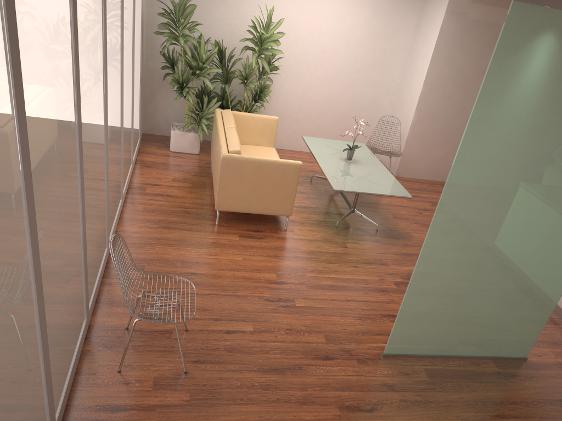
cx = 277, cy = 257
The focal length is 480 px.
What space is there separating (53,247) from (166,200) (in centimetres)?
328

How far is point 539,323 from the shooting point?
3932 mm

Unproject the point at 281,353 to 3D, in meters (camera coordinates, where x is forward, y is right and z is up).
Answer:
(3.70, 0.03, -0.73)

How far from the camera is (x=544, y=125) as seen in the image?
3.01 metres

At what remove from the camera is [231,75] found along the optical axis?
666cm

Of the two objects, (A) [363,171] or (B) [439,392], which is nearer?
(B) [439,392]

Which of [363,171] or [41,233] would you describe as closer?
[41,233]

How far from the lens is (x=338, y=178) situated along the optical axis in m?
5.59

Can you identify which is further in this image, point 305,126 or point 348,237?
point 305,126

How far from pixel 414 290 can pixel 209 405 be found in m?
1.67

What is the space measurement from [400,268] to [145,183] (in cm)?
320

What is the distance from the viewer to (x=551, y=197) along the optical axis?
10.8 feet

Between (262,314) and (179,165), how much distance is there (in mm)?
3325

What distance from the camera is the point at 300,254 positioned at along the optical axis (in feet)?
16.6

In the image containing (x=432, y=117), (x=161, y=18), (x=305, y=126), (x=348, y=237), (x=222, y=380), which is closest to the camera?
(x=222, y=380)

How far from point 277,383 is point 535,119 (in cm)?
240

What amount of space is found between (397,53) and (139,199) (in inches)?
182

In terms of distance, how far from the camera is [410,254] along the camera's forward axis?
5488mm

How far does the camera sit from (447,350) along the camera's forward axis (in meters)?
3.94

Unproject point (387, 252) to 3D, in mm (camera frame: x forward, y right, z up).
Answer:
(5418, 1227, 51)

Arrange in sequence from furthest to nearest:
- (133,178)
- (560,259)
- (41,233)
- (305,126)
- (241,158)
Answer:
1. (305,126)
2. (133,178)
3. (241,158)
4. (560,259)
5. (41,233)

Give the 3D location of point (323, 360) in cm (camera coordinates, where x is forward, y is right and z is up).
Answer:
(371, 35, -79)

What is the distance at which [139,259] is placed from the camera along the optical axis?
4494 millimetres
